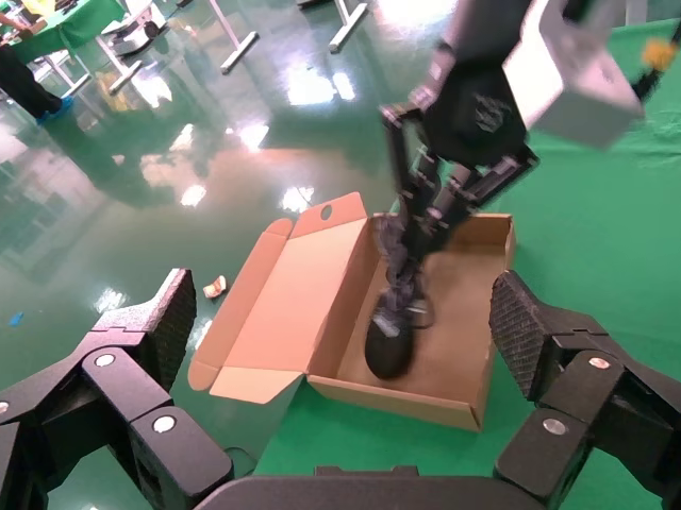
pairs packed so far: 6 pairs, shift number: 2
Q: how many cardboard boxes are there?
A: there's one cardboard box.
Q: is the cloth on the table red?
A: no, the cloth is green.
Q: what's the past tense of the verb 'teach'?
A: it's 'taught'
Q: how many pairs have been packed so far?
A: 6 pairs have been packed so far.
Q: How far does the spot near (389, 341) lie from the point of view of this shot? Roughly is fine. Spell it out.
A: forty-eight centimetres
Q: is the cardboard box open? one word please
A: yes
